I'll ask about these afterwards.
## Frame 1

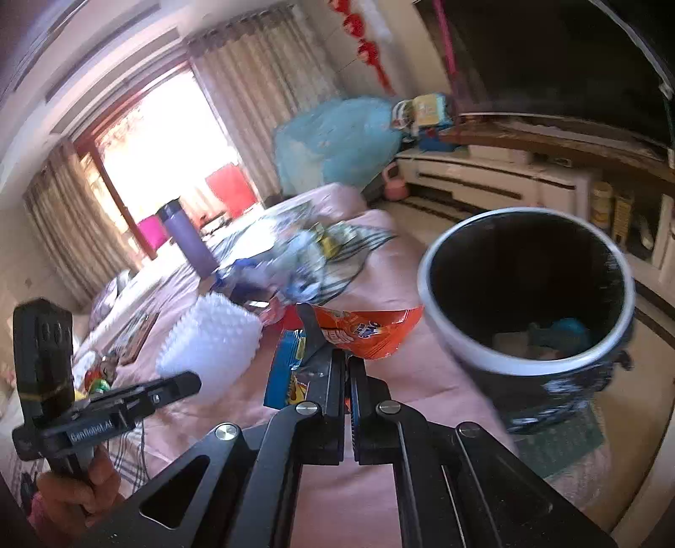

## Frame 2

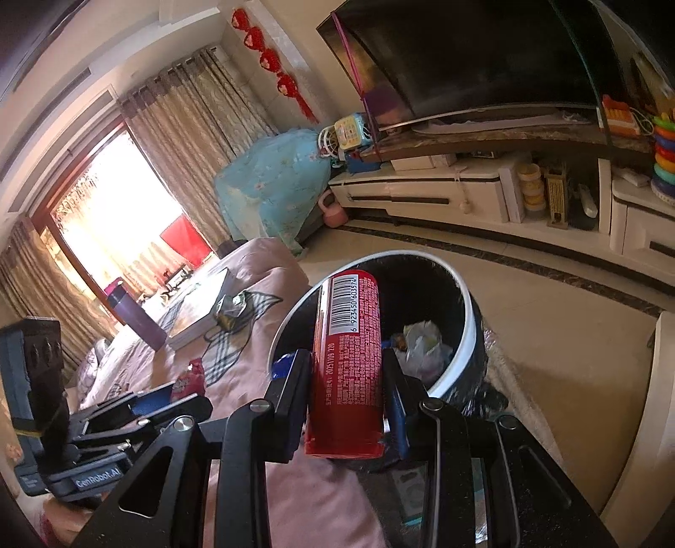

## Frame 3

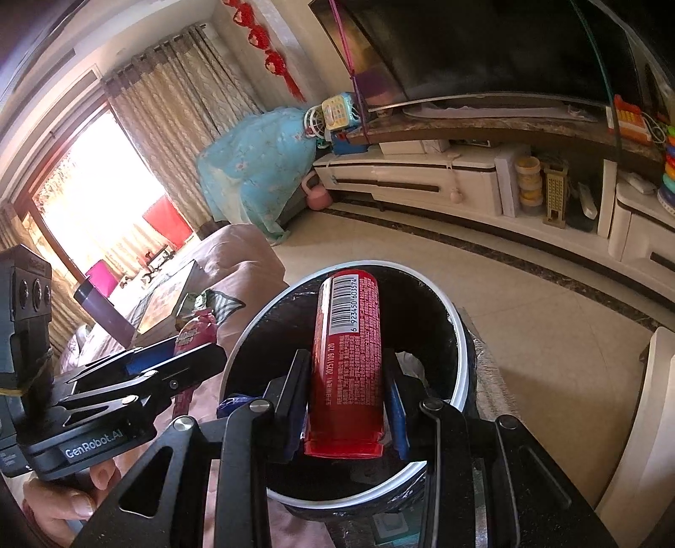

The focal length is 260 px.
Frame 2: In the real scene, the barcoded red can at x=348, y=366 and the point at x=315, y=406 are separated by 20 millimetres, point to point.
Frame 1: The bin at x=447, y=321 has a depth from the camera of 174 millimetres.
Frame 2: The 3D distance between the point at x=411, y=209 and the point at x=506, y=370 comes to 953 millimetres.
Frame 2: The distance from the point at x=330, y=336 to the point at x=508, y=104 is 1030 millimetres.
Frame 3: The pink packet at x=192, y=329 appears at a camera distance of 158 millimetres.
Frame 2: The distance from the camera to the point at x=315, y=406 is 91 millimetres.
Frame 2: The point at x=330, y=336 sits 111 millimetres from the camera.
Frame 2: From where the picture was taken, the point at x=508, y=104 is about 606 millimetres away.
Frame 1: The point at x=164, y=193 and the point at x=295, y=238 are 3694 millimetres apart.
